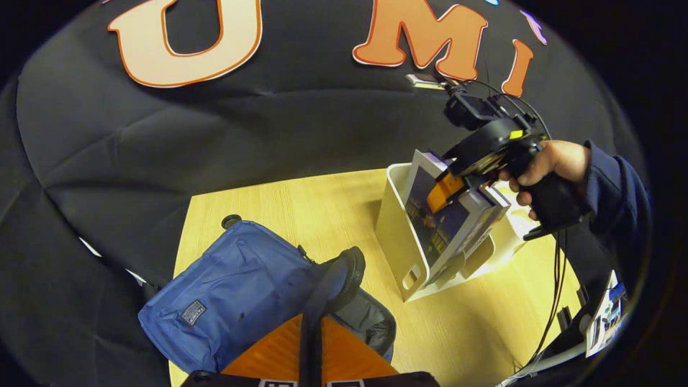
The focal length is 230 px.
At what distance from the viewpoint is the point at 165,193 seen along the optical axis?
0.516 meters

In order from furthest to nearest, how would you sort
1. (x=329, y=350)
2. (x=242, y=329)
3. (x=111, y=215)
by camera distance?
(x=111, y=215)
(x=242, y=329)
(x=329, y=350)

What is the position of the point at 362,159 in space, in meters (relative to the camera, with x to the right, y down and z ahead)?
(0.055, -0.113, 0.664)

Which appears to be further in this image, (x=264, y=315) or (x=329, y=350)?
(x=264, y=315)

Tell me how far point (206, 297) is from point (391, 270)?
37.4 cm

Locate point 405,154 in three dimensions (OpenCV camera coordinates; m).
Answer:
(0.191, -0.139, 0.685)

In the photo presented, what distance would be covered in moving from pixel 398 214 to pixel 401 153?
317mm

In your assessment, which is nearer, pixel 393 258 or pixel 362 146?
pixel 393 258

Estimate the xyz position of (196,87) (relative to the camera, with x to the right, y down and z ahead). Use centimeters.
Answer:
(-27.0, -25.3, 34.0)

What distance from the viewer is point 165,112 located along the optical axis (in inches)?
13.76

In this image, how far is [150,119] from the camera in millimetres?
338

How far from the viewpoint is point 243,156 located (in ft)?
1.764

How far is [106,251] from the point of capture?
0.410 m

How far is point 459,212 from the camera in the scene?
28.8 centimetres

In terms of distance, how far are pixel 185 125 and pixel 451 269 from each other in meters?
0.642

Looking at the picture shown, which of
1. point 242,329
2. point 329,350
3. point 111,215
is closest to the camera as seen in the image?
point 329,350

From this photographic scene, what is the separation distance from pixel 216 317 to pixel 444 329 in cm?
42.4

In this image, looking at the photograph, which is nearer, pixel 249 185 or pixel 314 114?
pixel 314 114

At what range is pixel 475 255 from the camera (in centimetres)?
41.7

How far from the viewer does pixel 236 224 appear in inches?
15.09

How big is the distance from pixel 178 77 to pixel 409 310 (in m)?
0.684

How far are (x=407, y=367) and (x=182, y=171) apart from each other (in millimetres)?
725

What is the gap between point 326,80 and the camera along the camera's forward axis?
42.6cm
